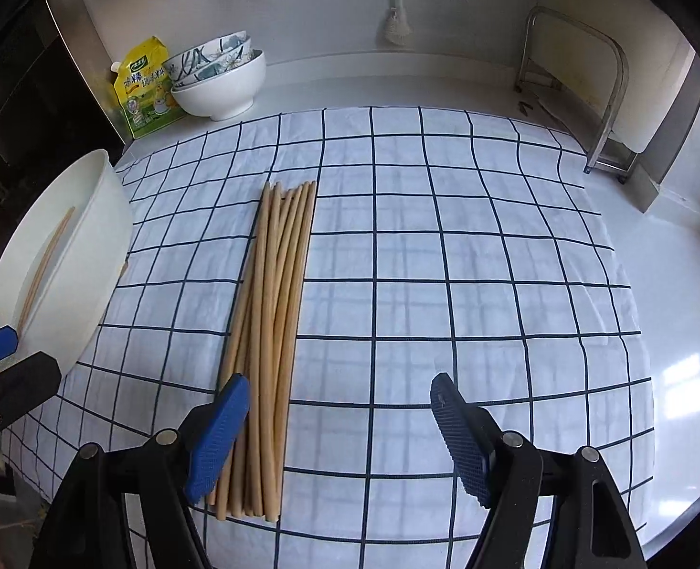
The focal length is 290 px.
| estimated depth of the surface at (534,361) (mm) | 147 |
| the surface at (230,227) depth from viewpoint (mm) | 219 |
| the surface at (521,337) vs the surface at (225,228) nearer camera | surface at (521,337) |
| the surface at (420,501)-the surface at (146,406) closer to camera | surface at (420,501) |
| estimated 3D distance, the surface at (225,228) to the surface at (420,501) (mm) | 233 |
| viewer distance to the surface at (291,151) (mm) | 260 |
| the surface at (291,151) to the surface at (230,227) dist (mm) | 101 |
